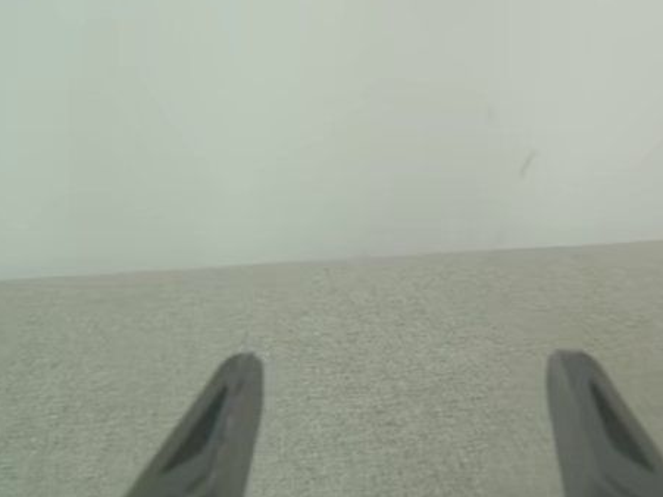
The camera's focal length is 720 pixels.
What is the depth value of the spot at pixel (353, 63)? 18.7 inches
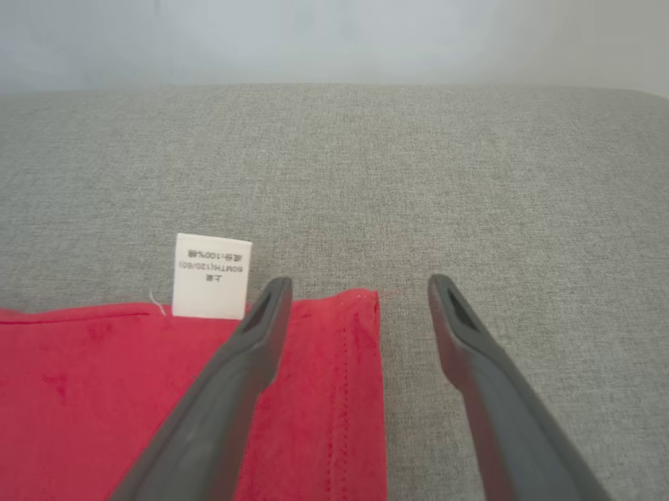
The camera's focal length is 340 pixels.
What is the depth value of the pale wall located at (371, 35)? 13.7 inches
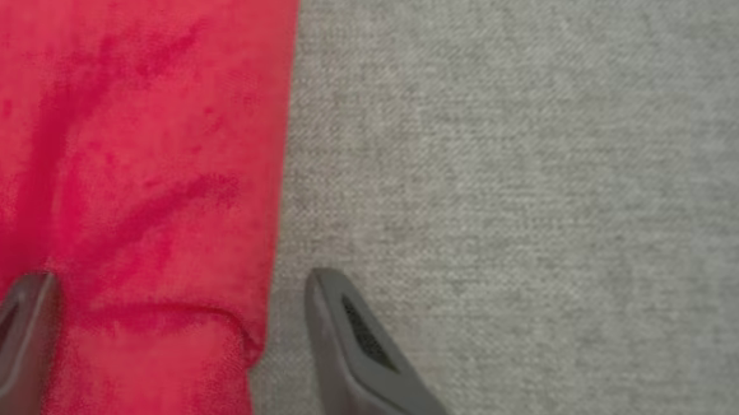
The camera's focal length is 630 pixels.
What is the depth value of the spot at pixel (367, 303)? 3.9 inches
